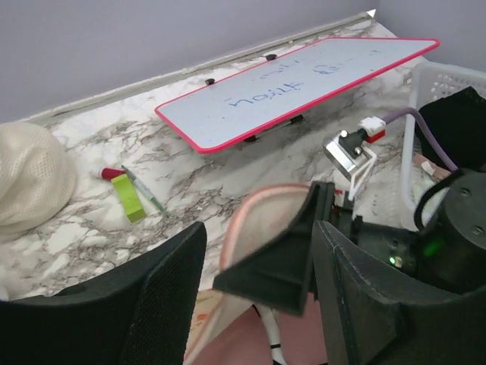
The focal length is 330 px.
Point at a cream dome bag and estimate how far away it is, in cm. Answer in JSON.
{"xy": [11, 163], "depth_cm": 43.5}
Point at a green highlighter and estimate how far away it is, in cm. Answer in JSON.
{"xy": [121, 182], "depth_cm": 52.6}
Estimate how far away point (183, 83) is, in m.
0.688
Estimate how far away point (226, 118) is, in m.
0.461
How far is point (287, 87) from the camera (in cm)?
50.8
